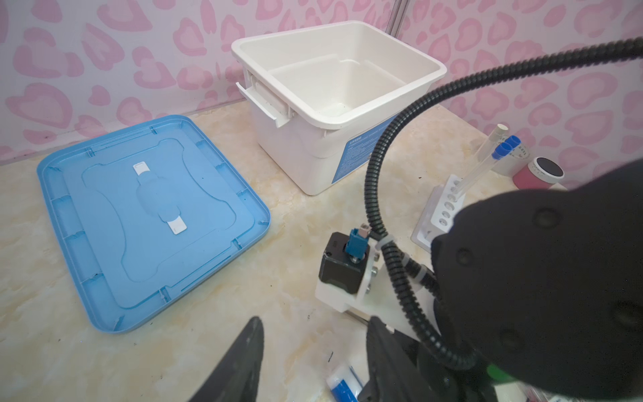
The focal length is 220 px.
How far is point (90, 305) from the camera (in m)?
0.266
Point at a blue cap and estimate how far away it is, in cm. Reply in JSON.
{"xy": [503, 148], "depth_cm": 30.1}
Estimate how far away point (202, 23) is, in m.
0.445
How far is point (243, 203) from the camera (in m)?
0.387
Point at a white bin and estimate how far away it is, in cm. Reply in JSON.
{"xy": [331, 78], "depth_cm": 53.5}
